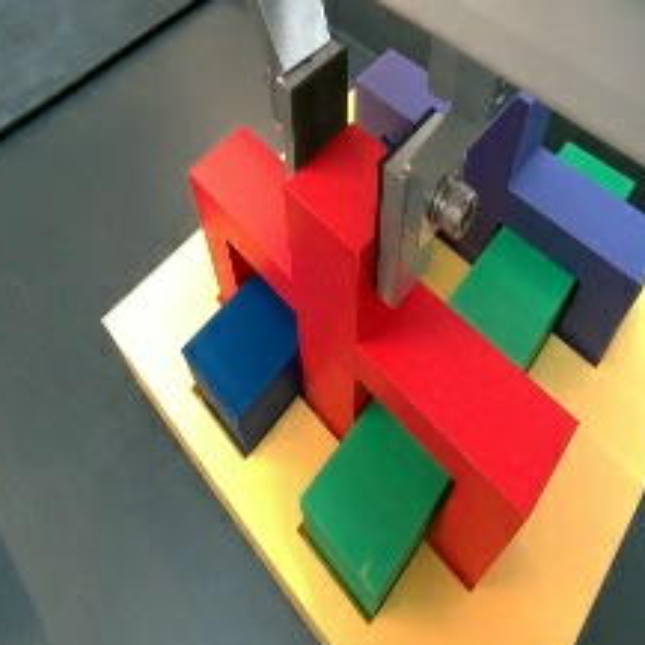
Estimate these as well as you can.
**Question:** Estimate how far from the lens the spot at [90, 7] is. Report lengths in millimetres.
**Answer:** 413 millimeters

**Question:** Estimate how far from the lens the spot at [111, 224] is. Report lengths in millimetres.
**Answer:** 340 millimeters

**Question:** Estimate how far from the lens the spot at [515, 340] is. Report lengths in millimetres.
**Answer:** 189 millimeters

